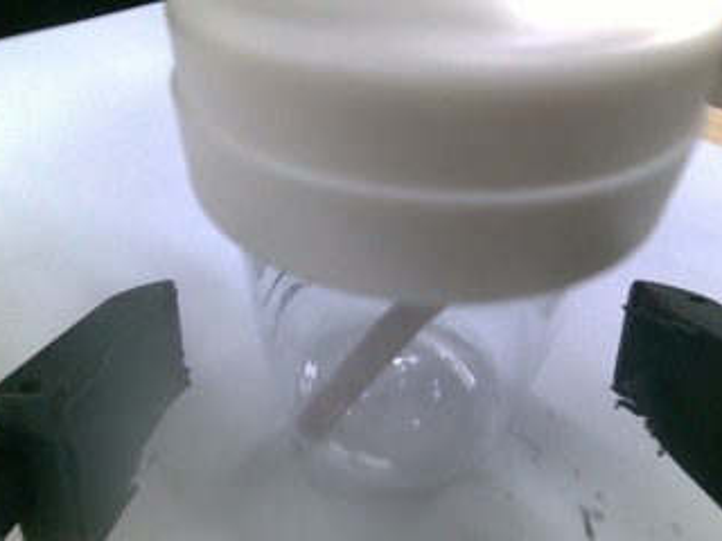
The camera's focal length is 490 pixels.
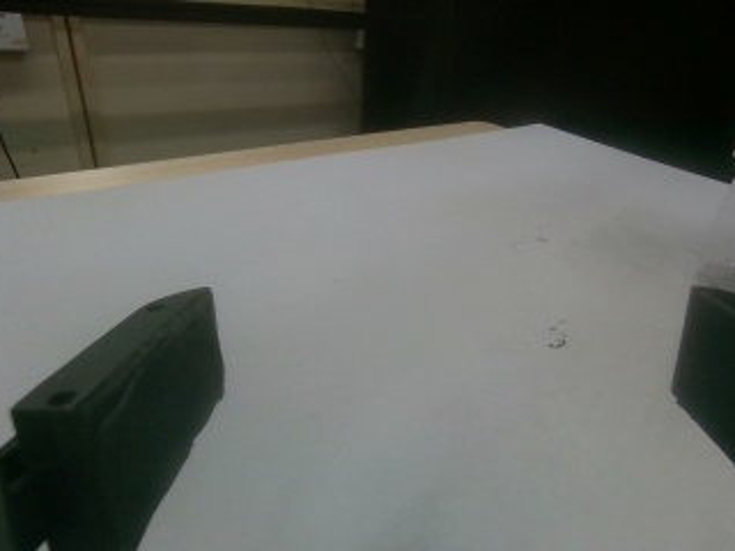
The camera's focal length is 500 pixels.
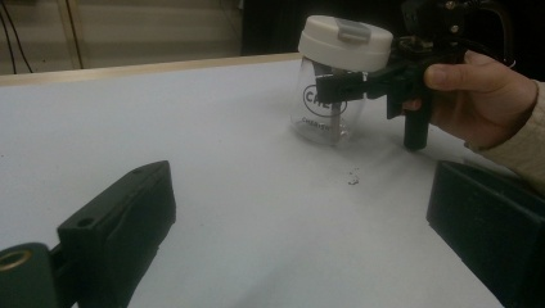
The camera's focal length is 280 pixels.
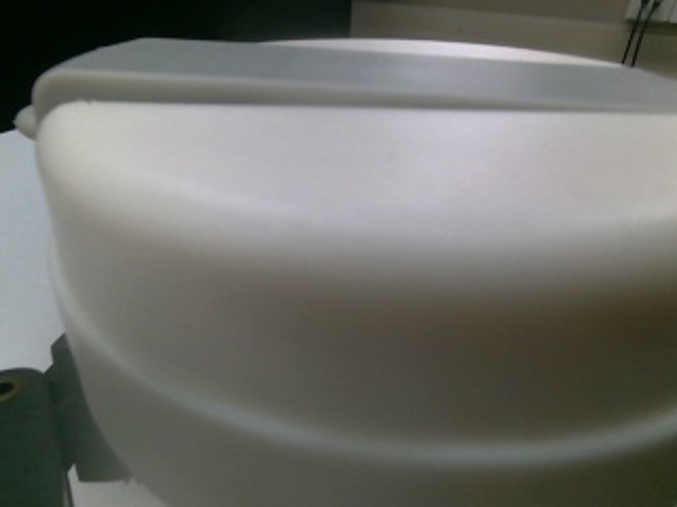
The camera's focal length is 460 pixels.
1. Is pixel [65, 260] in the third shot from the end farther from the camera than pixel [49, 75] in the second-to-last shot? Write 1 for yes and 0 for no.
0
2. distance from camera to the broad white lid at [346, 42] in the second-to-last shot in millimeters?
224
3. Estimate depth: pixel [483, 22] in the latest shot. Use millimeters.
1197
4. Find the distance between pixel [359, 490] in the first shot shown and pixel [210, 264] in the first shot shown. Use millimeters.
106
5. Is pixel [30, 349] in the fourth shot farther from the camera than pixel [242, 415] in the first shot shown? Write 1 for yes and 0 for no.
1
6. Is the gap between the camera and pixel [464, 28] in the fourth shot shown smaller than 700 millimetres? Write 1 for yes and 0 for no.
0
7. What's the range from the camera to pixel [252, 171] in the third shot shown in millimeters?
241
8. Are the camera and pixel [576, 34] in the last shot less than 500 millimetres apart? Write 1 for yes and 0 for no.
0
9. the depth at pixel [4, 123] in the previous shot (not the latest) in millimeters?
245
